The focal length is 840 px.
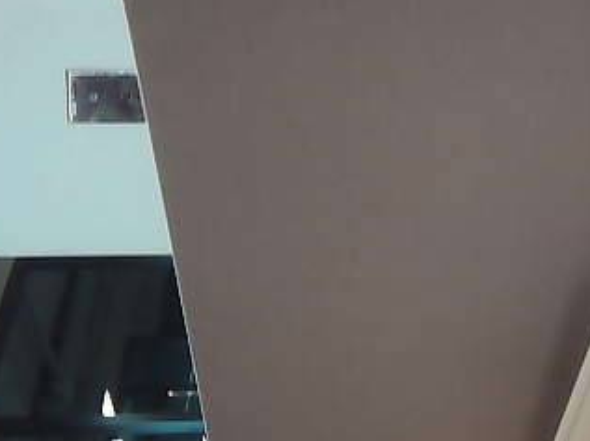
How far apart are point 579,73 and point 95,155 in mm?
1866

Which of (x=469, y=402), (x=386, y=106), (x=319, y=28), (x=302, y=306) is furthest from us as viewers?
(x=469, y=402)

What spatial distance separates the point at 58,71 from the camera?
2.164m

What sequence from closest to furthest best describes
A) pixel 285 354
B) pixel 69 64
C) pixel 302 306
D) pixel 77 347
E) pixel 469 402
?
pixel 302 306
pixel 285 354
pixel 469 402
pixel 69 64
pixel 77 347

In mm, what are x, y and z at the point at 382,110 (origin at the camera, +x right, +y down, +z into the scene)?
(49, -61, 474)

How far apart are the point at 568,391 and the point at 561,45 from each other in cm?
33.6

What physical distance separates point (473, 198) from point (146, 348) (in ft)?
18.195

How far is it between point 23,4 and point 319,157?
5.983 feet

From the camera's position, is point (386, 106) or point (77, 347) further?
point (77, 347)

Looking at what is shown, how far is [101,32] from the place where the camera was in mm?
2142

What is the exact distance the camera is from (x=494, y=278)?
57.4 cm

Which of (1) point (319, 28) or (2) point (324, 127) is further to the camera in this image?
(2) point (324, 127)

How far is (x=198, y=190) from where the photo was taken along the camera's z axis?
0.513m

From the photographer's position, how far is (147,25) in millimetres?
435

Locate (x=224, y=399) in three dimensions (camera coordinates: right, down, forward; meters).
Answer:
(-0.055, 0.140, 0.664)

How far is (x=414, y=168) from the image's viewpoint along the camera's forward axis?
50.4cm

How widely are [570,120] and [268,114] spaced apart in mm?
173

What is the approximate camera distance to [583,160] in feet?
1.652

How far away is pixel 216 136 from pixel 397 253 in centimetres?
14.8

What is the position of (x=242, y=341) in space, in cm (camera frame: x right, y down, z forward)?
(-3.8, 8.8, 61.5)

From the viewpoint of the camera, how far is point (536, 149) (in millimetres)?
497

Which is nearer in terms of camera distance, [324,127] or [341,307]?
[324,127]

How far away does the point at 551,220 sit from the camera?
536mm
